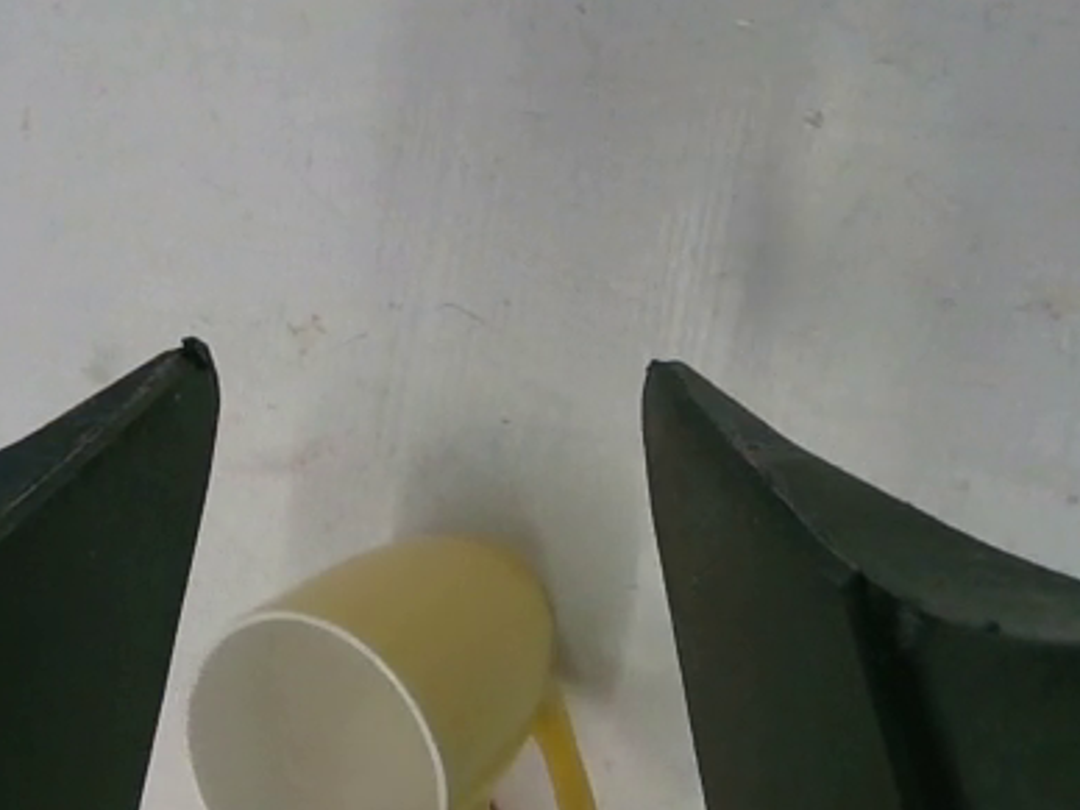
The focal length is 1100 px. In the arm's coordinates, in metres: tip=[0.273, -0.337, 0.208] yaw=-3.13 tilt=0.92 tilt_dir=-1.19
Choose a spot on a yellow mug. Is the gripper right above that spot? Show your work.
Yellow mug: pixel (363, 713)
Spot straight below the gripper: (729, 287)
Gap right in the picture ≈ -0.101 m
Gap up in the picture ≈ -0.133 m
Picture right, in the arm's axes = (cos(yaw), sin(yaw)) = (cos(-3.13), sin(-3.13)) = (-1.000, -0.012)
Picture up, in the arm's axes = (-sin(yaw), cos(yaw)) = (0.012, -1.000)
Move = gap right * picture right + gap up * picture up = -0.101 * (-1.000, -0.012) + (-0.133) * (0.012, -1.000) = (0.099, 0.134) m
Goal = tip + move = (0.273, -0.337) + (0.099, 0.134) = (0.372, -0.203) m
Distance to move = sqrt(0.099^2 + 0.134^2) = 0.167 m
Lined up (within 0.02 m)? 0.167 >= 0.02, so no
